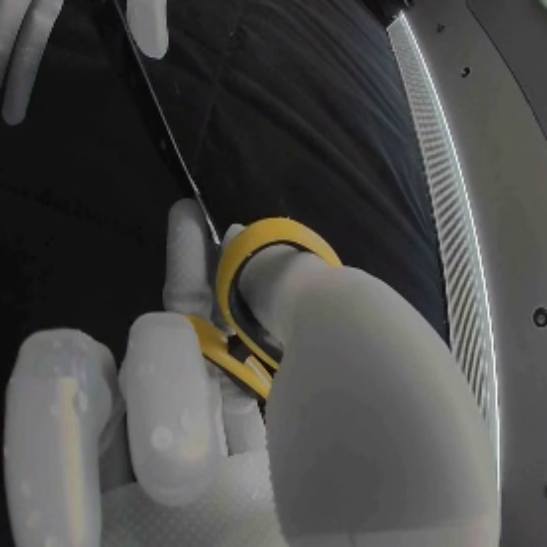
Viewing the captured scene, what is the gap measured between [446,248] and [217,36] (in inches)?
52.83

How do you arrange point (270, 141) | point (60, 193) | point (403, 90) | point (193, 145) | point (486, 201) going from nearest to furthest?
point (60, 193) < point (193, 145) < point (270, 141) < point (486, 201) < point (403, 90)

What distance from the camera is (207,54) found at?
0.654 meters

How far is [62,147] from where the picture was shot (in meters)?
0.386

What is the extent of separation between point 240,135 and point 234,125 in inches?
1.05

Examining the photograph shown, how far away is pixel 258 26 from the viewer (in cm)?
82.8

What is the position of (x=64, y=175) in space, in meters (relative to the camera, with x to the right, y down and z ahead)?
(-0.364, -0.151, 0.380)

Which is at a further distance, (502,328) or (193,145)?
(502,328)

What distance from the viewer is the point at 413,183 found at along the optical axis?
1.303 metres

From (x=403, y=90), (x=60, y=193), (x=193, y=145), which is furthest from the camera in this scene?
(x=403, y=90)

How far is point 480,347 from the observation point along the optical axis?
41.21 inches

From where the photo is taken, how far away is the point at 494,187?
44.26 inches

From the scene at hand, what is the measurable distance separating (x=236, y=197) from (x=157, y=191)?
18.5 centimetres

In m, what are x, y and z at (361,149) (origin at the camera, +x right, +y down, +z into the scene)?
(0.354, -0.411, 1.027)

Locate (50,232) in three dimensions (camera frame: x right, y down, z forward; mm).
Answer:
(-362, -67, 349)

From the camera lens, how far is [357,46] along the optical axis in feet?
4.446

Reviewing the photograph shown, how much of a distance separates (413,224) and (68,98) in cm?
132.3

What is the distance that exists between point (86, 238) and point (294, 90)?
74.5 centimetres

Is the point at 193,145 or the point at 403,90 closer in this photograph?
the point at 193,145

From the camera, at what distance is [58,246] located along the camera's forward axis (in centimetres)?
35.4

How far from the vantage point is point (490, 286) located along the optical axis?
3.521ft

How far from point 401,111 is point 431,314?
3.413 feet

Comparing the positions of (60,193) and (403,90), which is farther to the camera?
(403,90)
